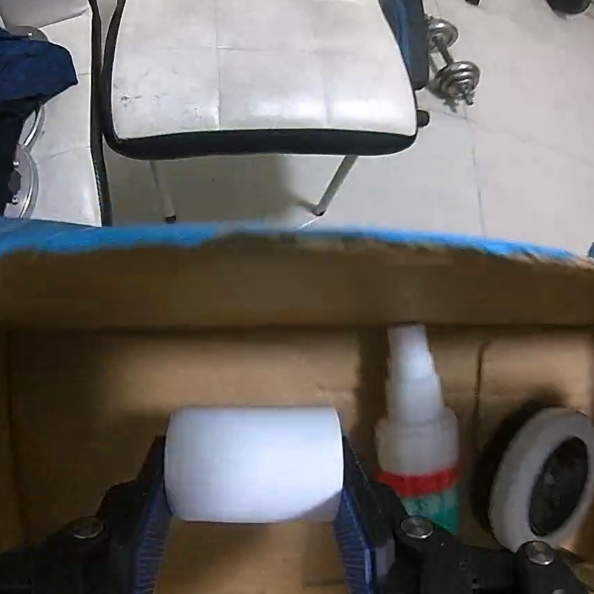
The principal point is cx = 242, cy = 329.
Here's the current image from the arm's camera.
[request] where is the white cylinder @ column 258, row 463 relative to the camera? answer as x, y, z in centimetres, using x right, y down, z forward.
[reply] (0.3, 3.0, 9.5)
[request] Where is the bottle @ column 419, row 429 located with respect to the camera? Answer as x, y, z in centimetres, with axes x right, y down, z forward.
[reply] (6.2, 3.4, 14.3)
